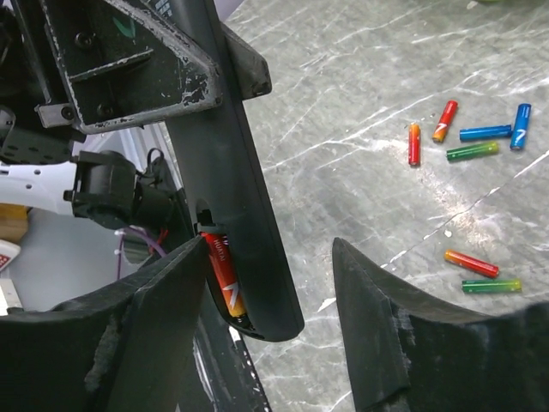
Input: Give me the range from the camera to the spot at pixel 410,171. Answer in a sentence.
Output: The spot at pixel 410,171 has a depth from the camera of 35.5 cm.
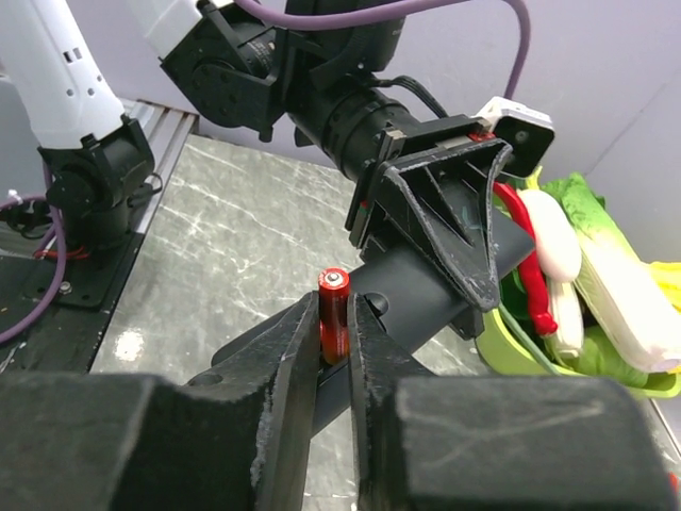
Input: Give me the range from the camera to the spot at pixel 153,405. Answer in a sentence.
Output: The spot at pixel 153,405 has a depth from the camera of 3.5 cm.
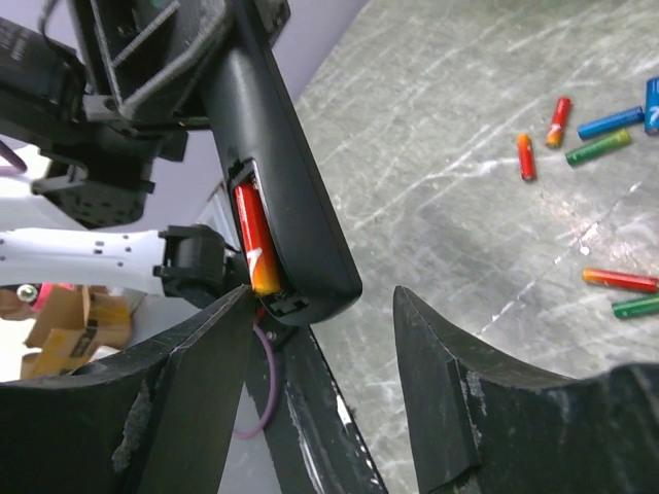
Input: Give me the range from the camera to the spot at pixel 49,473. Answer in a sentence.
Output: The spot at pixel 49,473 has a depth from the camera of 5.0 cm.
